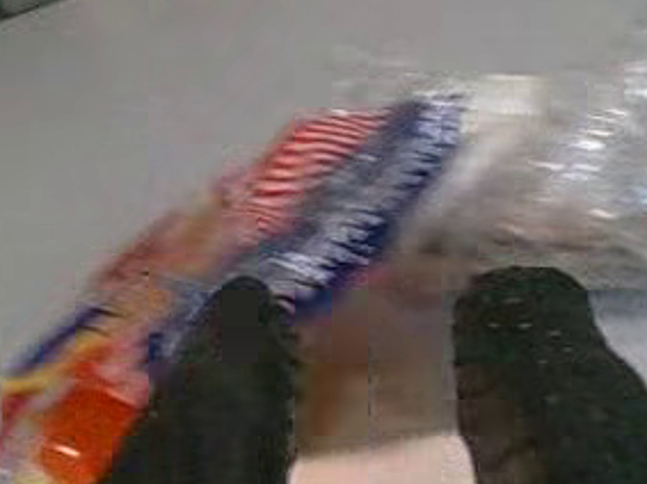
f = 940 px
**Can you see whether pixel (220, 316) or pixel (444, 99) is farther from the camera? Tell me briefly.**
Between pixel (220, 316) and pixel (444, 99), the one lying at greater depth is pixel (444, 99).

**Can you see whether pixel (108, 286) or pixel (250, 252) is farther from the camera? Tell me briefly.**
Between pixel (108, 286) and pixel (250, 252), the one lying at greater depth is pixel (108, 286).

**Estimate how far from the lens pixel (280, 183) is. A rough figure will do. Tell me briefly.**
From where the picture was taken, pixel (280, 183) is about 0.23 m away.

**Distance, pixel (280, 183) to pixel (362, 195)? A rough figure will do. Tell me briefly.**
The real-world distance between pixel (280, 183) and pixel (362, 195) is approximately 0.03 m.

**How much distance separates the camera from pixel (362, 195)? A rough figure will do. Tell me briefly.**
From the lens, pixel (362, 195) is about 0.22 m away.

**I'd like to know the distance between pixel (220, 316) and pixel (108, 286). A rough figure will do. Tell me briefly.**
Taking depth into account, pixel (220, 316) and pixel (108, 286) are 0.17 m apart.

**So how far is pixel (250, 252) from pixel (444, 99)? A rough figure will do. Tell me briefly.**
In the real scene, pixel (250, 252) and pixel (444, 99) are separated by 0.06 m, point to point.

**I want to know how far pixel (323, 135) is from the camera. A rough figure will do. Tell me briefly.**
Pixel (323, 135) appears at a camera distance of 0.24 m.

